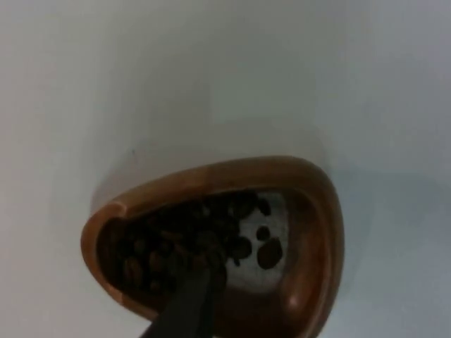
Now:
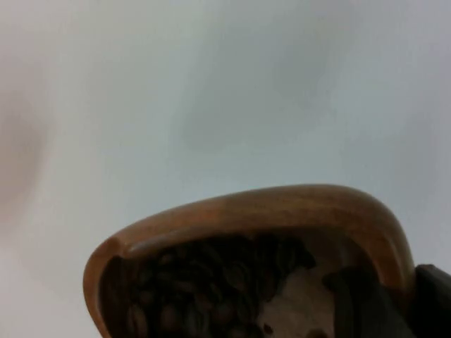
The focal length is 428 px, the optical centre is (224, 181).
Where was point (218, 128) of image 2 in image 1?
[327, 116]
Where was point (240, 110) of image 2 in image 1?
[372, 74]
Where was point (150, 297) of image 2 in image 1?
moved
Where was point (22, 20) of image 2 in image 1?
out of view
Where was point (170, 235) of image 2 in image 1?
moved
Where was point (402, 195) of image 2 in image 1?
out of view
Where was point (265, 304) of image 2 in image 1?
moved
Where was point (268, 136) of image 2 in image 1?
[431, 124]
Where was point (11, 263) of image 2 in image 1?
out of view
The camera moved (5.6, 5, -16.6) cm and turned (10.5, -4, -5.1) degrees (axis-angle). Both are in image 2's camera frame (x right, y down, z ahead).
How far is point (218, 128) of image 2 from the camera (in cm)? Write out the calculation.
Same point in image 1: (327, 116)
Lens distortion: small
With the camera's turn undone = (327, 116) rotated by (-10.5, 4, 5.1) degrees = (360, 205)
Parallax in x = 360 − 218 = 142 px
Pixels from centre = 360 − 224 = 136 px
Depth = (focal length × move right − pixels from centre × move ahead) ÷ parallax = (428 × 5.6 − 136 × (-16.6)) ÷ 142 = (2396.8 − (-2257.6)) ÷ 142 = 4654.4 ÷ 142 = 32.8 cm
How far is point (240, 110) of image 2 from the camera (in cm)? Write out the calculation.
Same point in image 1: (372, 74)
Lens distortion: small
With the camera's turn undone = (372, 74) rotated by (-10.5, 4, 5.1) degrees = (408, 167)
Parallax in x = 408 − 240 = 168 px
Pixels from centre = 408 − 224 = 184 px
Depth = (focal length × move right − pixels from centre × move ahead) ÷ parallax = (428 × 5.6 − 184 × (-16.6)) ÷ 168 = (2396.8 − (-3054.4)) ÷ 168 = 5451.2 ÷ 168 = 32.4 cm
